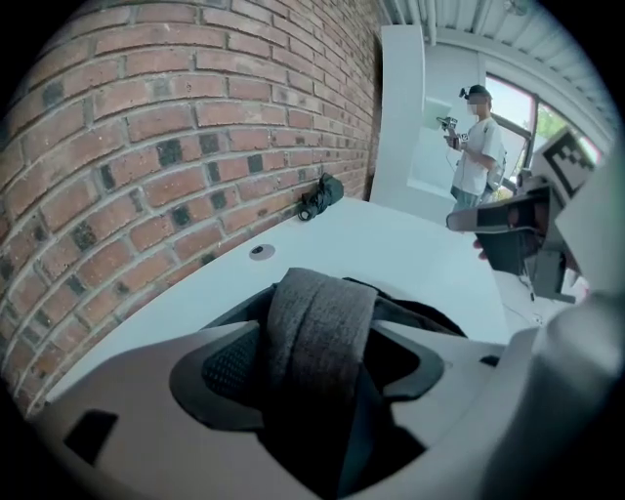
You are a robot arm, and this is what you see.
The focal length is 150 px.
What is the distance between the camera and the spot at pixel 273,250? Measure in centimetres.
32.2 cm.
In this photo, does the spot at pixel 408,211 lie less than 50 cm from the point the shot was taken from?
No.
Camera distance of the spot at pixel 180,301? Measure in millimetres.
211 mm.
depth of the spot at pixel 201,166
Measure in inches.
8.6 in.
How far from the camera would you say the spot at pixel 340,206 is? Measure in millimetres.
526 mm.
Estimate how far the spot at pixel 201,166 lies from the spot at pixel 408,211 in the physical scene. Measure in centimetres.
119.4 cm.
